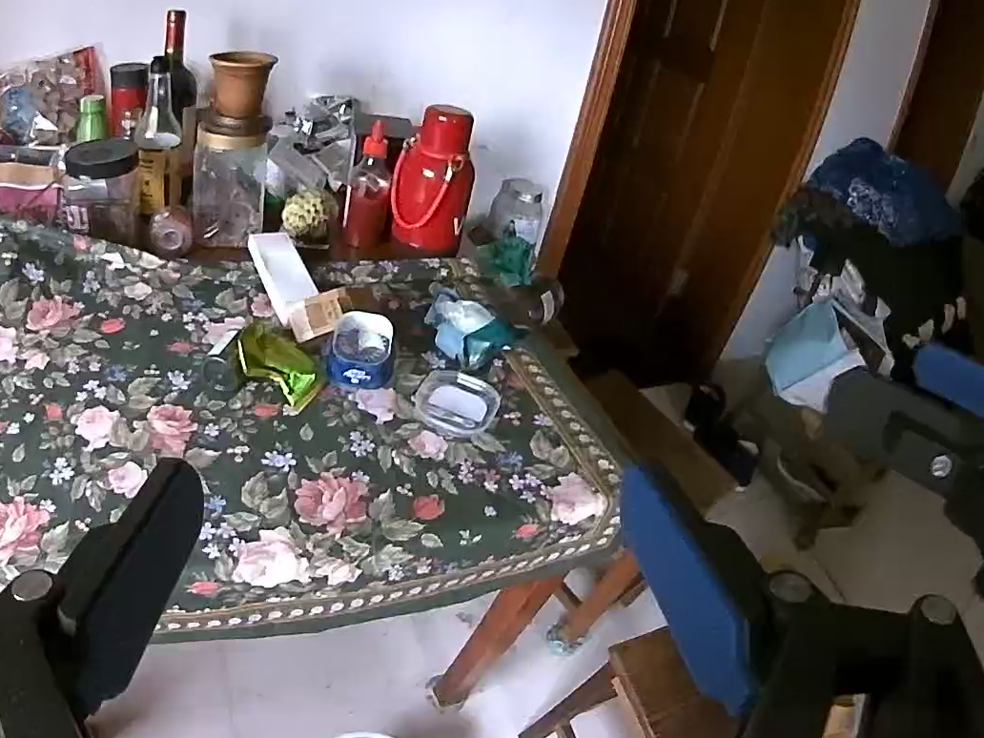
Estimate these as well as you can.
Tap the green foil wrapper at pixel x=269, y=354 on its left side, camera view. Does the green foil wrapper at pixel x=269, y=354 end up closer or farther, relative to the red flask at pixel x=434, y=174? closer
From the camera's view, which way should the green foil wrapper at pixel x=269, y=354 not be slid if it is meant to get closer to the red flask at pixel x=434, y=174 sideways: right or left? left
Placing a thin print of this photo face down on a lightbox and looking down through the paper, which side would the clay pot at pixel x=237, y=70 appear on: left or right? right
